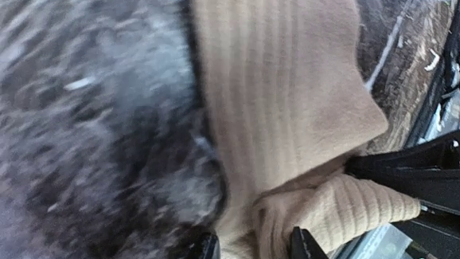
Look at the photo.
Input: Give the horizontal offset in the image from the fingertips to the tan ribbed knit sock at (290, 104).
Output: Close to 1.3cm right.
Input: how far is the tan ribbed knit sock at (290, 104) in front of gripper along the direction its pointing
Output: Roughly 2.6cm.
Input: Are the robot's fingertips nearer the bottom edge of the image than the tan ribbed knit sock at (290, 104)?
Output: Yes.
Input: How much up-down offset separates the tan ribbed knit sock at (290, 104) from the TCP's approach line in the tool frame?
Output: Approximately 4.5cm up.
